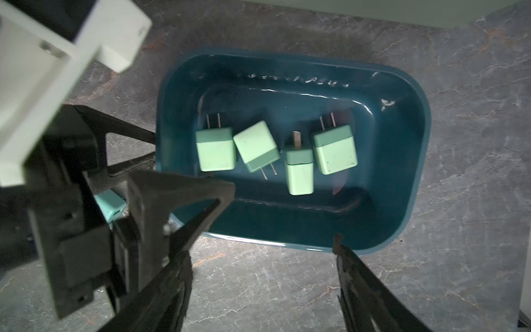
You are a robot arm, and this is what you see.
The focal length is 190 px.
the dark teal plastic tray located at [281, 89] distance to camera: 22.0 centimetres
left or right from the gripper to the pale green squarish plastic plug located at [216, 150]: Left
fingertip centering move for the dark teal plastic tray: 2.1 centimetres right, then 6.2 centimetres up
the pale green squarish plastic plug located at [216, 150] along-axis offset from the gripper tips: 12.0 centimetres
